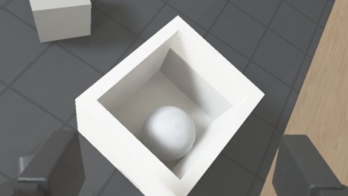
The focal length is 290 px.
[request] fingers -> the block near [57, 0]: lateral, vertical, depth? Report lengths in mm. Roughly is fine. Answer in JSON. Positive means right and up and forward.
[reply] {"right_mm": -88, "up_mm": 40, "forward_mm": 129}
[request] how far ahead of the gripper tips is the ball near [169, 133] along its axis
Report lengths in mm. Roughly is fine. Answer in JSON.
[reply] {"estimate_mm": 76}
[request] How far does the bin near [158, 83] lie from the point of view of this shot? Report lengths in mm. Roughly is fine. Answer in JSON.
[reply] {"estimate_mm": 247}
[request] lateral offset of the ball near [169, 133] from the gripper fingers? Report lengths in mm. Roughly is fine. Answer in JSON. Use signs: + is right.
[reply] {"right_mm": -7}
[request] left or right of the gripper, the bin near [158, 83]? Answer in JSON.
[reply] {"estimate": "left"}
